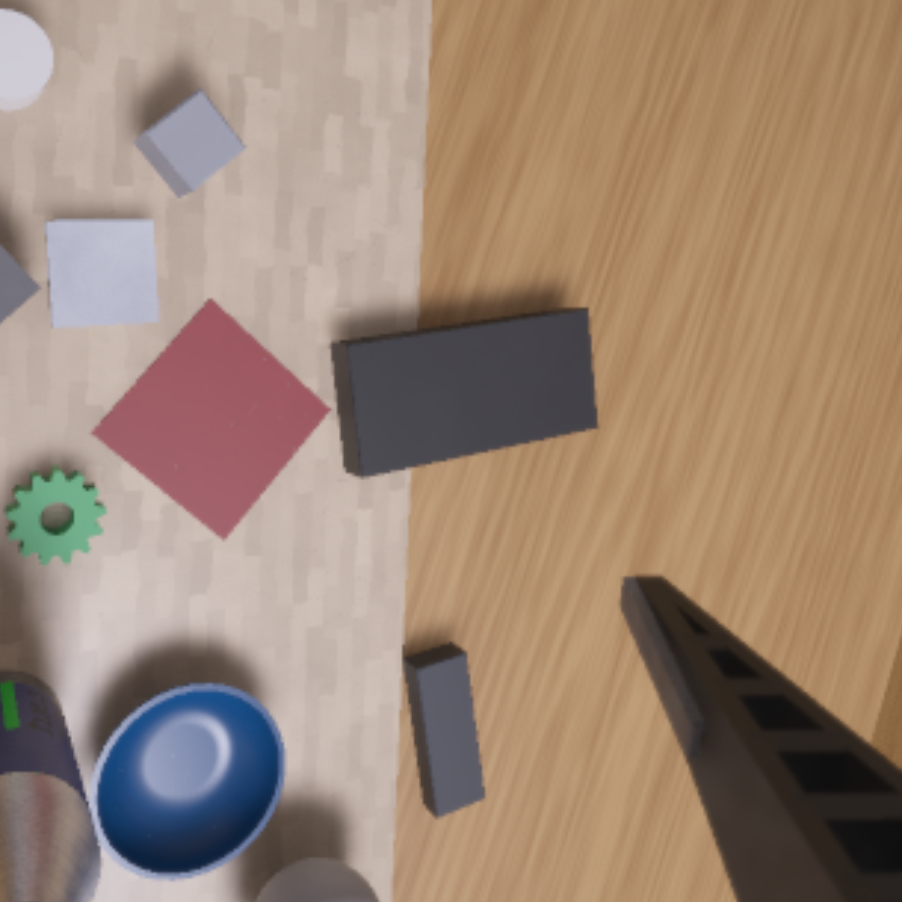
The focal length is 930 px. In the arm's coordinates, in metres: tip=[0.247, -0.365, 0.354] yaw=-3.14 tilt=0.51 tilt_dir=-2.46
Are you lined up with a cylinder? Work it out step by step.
Cylinder: pixel (4, 60)
Where the gripper would land: (63, 396)
Gap right in the image: about -0.022 m
Gap up in the image: about 0.140 m
Image right, in the arm's axes = (cos(yaw), sin(yaw)) = (cos(-3.14), sin(-3.14)) = (-1.000, -0.002)
Image up, in the arm's axes = (-sin(yaw), cos(yaw)) = (0.002, -1.000)
Move = gap right * image right + gap up * image up = -0.022 * (-1.000, -0.002) + 0.140 * (0.002, -1.000) = (0.022, -0.140) m
Target = tip + move = (0.247, -0.365) + (0.022, -0.140) = (0.269, -0.505) m
Length of the move = sqrt(0.022^2 + (-0.140)^2) = 0.142 m
Lined up (within 0.02 m)? 0.142 >= 0.02, so no
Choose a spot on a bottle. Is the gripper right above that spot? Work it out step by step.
Bottle: pixel (4, 847)
Where the gripper would land: (63, 396)
Gap right in the image: about -0.034 m
Gap up in the image: about -0.127 m
Image right, in the arm's axes = (cos(yaw), sin(yaw)) = (cos(-3.14), sin(-3.14)) = (-1.000, -0.002)
Image up, in the arm's axes = (-sin(yaw), cos(yaw)) = (0.002, -1.000)
Move = gap right * image right + gap up * image up = -0.034 * (-1.000, -0.002) + (-0.127) * (0.002, -1.000) = (0.034, 0.127) m
Target = tip + move = (0.247, -0.365) + (0.034, 0.127) = (0.281, -0.238) m
Length of the move = sqrt(0.034^2 + 0.127^2) = 0.131 m
Lined up (within 0.02 m)? 0.131 >= 0.02, so no
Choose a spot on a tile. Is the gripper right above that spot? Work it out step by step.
Tile: pixel (102, 273)
Where the gripper would land: (63, 396)
Gap right in the image: about 0.016 m
Gap up in the image: about 0.055 m
Image right, in the arm's axes = (cos(yaw), sin(yaw)) = (cos(-3.14), sin(-3.14)) = (-1.000, -0.002)
Image up, in the arm's axes = (-sin(yaw), cos(yaw)) = (0.002, -1.000)
Move = gap right * image right + gap up * image up = 0.016 * (-1.000, -0.002) + 0.055 * (0.002, -1.000) = (-0.016, -0.055) m
Target = tip + move = (0.247, -0.365) + (-0.016, -0.055) = (0.231, -0.420) m
Length of the move = sqrt((-0.016)^2 + (-0.055)^2) = 0.057 m
Lined up (within 0.02 m)? 0.057 >= 0.02, so no
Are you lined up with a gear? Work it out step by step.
Gear: pixel (69, 530)
Where the gripper would land: (63, 396)
Gap right in the image: about 0.000 m
Gap up in the image: about -0.057 m
Image right, in the arm's axes = (cos(yaw), sin(yaw)) = (cos(-3.14), sin(-3.14)) = (-1.000, -0.002)
Image up, in the arm's axes = (-sin(yaw), cos(yaw)) = (0.002, -1.000)
Move = gap right * image right + gap up * image up = 0.000 * (-1.000, -0.002) + (-0.057) * (0.002, -1.000) = (0.000, 0.057) m
Target = tip + move = (0.247, -0.365) + (0.000, 0.057) = (0.247, -0.308) m
Length of the move = sqrt(0.000^2 + 0.057^2) = 0.057 m
Lined up (within 0.02 m)? 0.057 >= 0.02, so no
